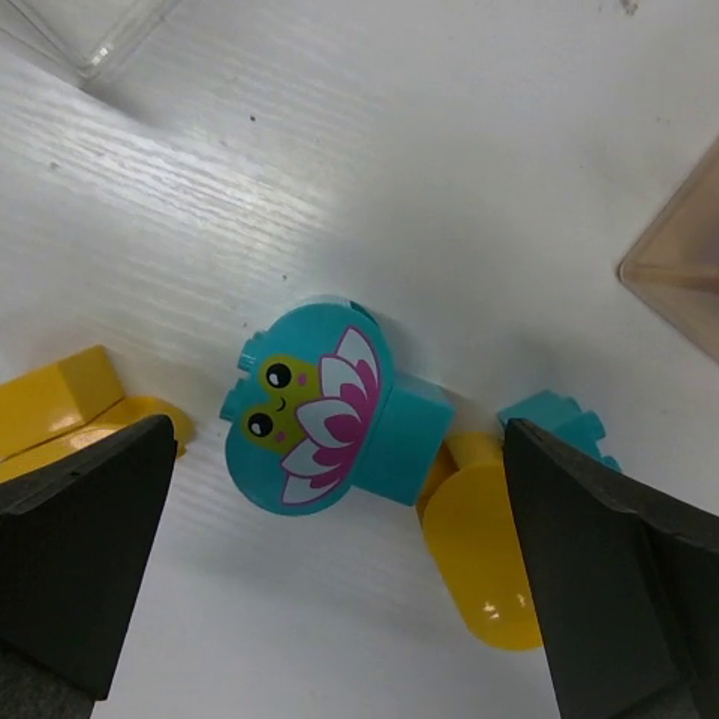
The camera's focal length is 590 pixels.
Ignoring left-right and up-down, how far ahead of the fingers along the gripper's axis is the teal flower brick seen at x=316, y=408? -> Around 13 mm.
